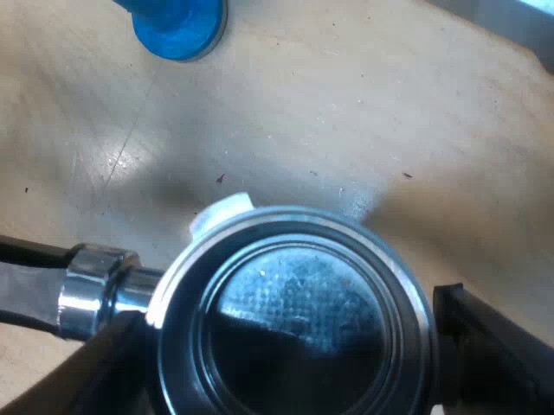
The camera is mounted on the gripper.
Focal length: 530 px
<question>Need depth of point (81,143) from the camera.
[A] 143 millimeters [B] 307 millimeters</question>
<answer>B</answer>
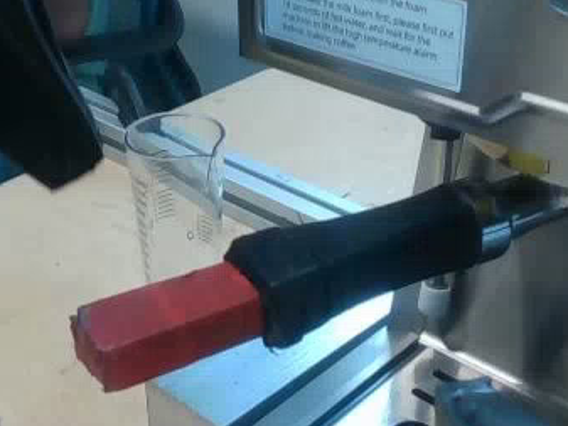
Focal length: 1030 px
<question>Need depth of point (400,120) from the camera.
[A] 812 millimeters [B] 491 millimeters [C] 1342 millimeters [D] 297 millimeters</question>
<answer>A</answer>
